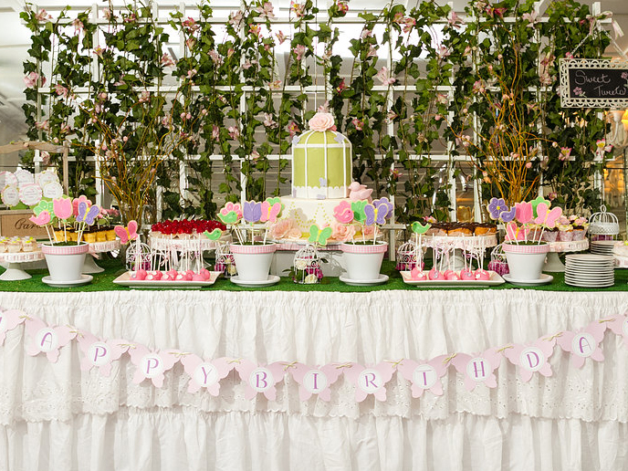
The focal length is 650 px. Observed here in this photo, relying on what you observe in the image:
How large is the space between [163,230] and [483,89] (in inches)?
71.1

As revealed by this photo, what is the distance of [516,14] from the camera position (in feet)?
11.2

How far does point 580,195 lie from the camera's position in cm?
351

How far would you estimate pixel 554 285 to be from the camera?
2.59 m

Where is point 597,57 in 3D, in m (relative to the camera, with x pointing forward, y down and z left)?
(3.40, -0.93, -1.48)

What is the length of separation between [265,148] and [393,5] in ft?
3.79

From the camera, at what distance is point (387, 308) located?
7.96 feet

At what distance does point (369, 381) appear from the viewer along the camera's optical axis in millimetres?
2378

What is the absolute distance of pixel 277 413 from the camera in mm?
2460

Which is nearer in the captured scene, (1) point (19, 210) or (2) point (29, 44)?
(1) point (19, 210)

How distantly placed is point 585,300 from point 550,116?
52.6 inches

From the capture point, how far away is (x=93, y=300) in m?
2.46

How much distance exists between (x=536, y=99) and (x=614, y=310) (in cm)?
144

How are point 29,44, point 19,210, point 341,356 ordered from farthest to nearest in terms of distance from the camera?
1. point 29,44
2. point 19,210
3. point 341,356

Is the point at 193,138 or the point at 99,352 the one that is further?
the point at 193,138

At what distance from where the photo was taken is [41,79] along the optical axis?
3523mm

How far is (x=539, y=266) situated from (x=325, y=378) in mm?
988

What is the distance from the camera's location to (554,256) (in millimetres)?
2998

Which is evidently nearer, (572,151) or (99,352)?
(99,352)

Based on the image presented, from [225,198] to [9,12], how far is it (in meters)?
1.62

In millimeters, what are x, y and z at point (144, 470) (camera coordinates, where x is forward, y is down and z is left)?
(2419, 887, 639)

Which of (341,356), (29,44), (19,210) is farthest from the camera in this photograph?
(29,44)

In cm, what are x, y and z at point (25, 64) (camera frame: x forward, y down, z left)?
(352, -93, 157)
